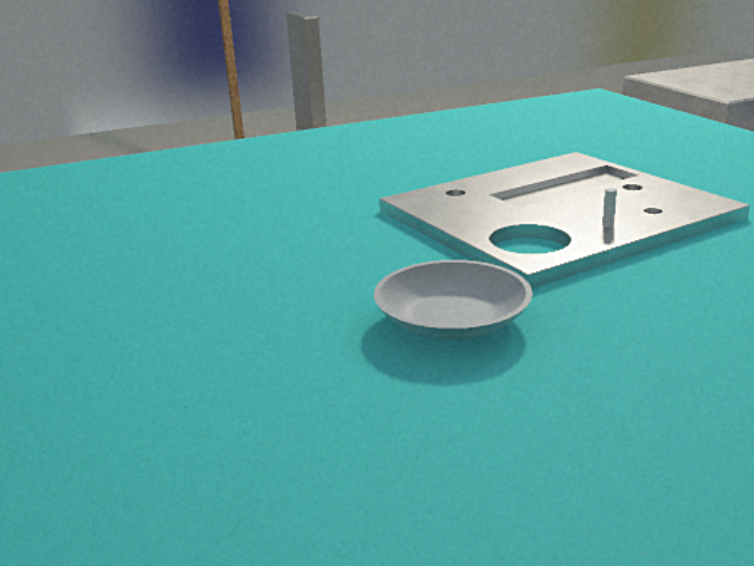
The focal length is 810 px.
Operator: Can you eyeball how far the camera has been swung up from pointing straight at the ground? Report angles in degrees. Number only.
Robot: 65
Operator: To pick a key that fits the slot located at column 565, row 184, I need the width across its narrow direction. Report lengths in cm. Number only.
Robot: 3
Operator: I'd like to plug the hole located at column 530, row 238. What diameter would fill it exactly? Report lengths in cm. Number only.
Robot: 5
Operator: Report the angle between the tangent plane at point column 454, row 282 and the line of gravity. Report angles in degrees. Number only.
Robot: 50
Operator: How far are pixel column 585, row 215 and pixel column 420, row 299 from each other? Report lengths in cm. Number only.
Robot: 15
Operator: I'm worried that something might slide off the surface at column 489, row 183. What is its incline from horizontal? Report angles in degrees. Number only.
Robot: 0
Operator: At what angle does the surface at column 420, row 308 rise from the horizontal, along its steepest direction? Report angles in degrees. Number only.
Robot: 1
